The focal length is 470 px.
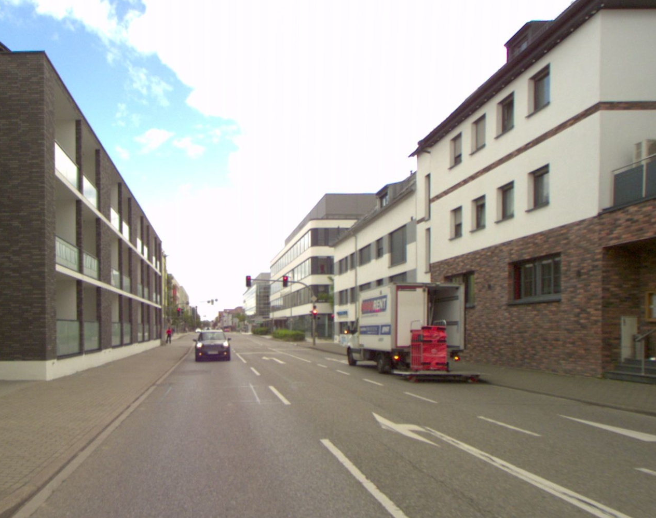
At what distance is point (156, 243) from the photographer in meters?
37.8

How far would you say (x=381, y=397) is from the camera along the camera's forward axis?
11255mm

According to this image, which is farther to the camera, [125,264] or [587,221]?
[125,264]

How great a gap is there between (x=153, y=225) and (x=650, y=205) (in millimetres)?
29434

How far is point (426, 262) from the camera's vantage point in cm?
2736

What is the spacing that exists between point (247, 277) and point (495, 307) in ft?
82.1

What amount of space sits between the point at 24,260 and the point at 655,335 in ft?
54.1

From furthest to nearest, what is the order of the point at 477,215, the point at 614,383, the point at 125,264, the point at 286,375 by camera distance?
the point at 125,264, the point at 477,215, the point at 286,375, the point at 614,383

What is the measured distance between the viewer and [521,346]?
17176mm

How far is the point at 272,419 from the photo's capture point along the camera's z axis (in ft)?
26.8

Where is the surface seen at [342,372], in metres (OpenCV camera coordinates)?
(0.36, 4.13, 17.36)

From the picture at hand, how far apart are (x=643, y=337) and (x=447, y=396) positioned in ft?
19.0

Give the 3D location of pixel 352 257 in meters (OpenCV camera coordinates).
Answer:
(1.46, -0.03, 41.20)

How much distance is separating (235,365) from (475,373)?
9.14 m

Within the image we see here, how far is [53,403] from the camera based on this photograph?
8900 millimetres

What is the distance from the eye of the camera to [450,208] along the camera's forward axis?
2242 cm

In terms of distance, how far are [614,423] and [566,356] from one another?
20.4 feet

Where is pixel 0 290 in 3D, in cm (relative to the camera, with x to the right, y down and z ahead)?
(-909, 75, 1144)

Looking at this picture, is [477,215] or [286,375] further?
[477,215]

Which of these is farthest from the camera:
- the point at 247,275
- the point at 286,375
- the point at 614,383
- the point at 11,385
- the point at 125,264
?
the point at 247,275

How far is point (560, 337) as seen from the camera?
51.2 ft

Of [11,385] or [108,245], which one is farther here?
[108,245]

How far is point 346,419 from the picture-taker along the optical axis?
8.28 metres
